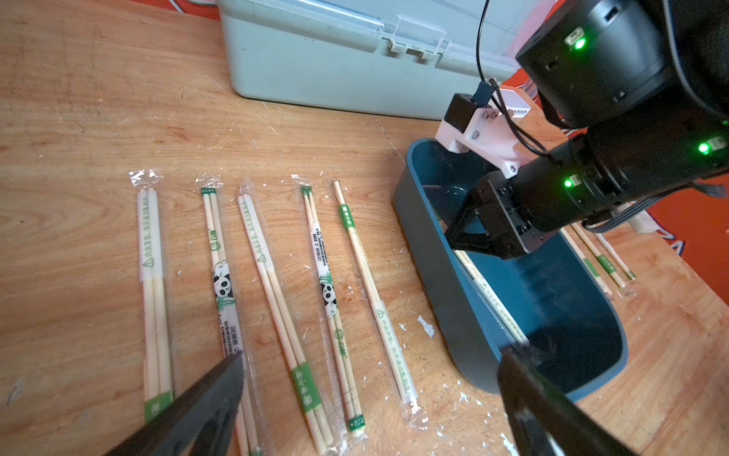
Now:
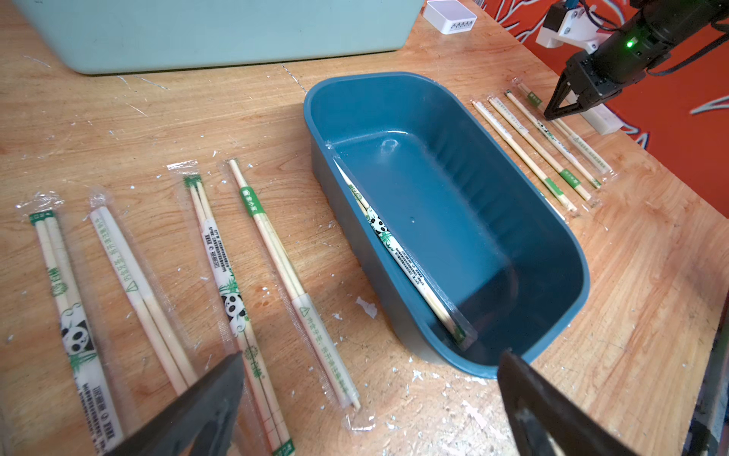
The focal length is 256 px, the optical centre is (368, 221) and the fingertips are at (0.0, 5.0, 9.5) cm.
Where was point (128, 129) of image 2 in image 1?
[265, 141]
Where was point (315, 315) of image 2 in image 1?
[388, 319]
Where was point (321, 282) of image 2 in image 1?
[392, 295]
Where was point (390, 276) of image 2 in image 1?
[465, 293]
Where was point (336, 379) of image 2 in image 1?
[401, 377]
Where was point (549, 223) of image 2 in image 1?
[592, 295]
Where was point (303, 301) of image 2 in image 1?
[379, 306]
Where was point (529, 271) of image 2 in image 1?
[568, 335]
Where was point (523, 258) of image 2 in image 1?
[562, 321]
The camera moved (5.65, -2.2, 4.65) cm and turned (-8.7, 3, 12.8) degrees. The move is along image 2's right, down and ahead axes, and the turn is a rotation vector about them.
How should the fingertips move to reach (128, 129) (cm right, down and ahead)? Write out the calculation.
Match in image 1: (265, 141)
Lens distortion: small
Without the rotation = (265, 141) rotated by (8.7, -3, -12.8) degrees = (222, 123)
Shift in x = 222 - 128 = 94 px
Pixels from centre = 222 - 368 = -146 px
Depth = (focal length × move right - pixels from centre × move ahead) / shift = (256 × 5.65 - (-146) × 4.65) / 94 = (1446.4 - (-678.9)) / 94 = 2125.3 / 94 = 22.6 cm
Right of the camera ≈ -21.3 cm
Down from the camera ≈ -7.6 cm
Offset = (right, down, depth) - fingertips = (-21.3, -7.6, 22.6) - (0.0, 5.0, 9.5) = (-21.3, -12.6, 13.1) cm
Between the fingers? no
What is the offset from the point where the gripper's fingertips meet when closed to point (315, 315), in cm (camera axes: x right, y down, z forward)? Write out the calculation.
Match in image 1: (388, 319)
Lens distortion: small
Without the rotation = (388, 319) rotated by (8.7, -3, -12.8) degrees = (390, 272)
Shift in x = 390 - 315 = 75 px
Pixels from centre = 390 - 368 = 22 px
Depth = (focal length × move right - pixels from centre × move ahead) / shift = (256 × 5.65 - 22 × 4.65) / 75 = (1446.4 - 102.3) / 75 = 1344.1 / 75 = 17.9 cm
Right of the camera ≈ -3.7 cm
Down from the camera ≈ 6.2 cm
Offset = (right, down, depth) - fingertips = (-3.7, 6.2, 17.9) - (0.0, 5.0, 9.5) = (-3.7, 1.2, 8.4) cm
Between the fingers? no
